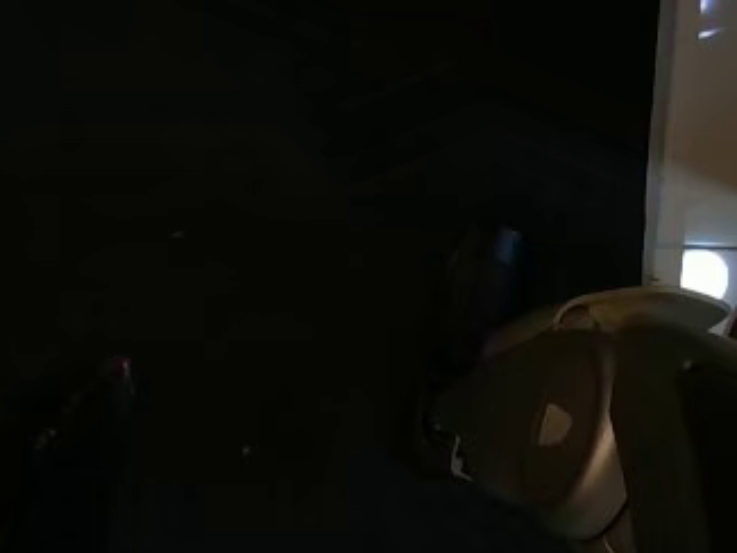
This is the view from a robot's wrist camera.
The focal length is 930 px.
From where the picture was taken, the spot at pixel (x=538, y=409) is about thirty-one centimetres away.
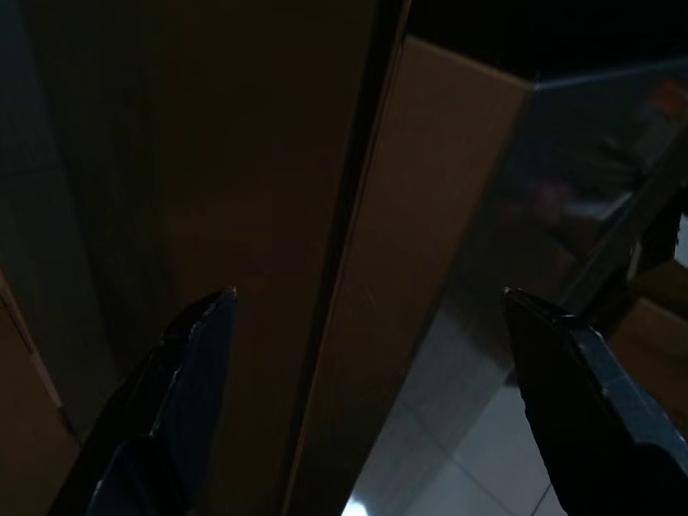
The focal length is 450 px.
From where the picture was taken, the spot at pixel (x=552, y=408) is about eight centimetres away.
